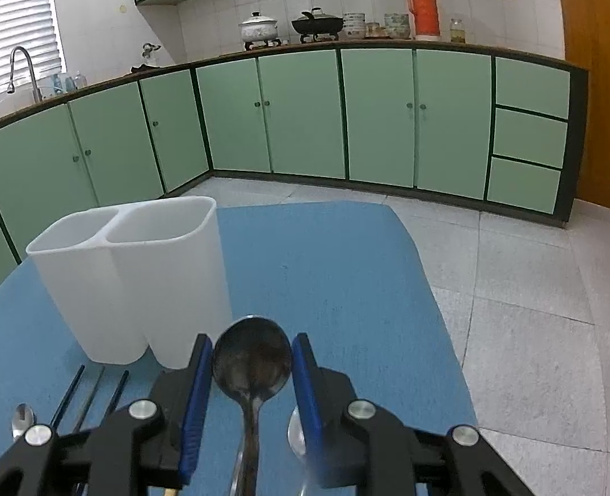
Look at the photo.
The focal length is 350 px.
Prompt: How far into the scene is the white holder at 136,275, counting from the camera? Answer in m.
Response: roughly 0.209 m

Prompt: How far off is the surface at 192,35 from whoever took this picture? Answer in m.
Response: roughly 2.280 m

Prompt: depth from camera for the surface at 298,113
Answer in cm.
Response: roughly 174.7 cm

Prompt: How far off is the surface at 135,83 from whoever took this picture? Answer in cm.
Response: roughly 151.6 cm

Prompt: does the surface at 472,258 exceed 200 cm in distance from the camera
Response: no

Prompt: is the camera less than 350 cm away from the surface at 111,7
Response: yes

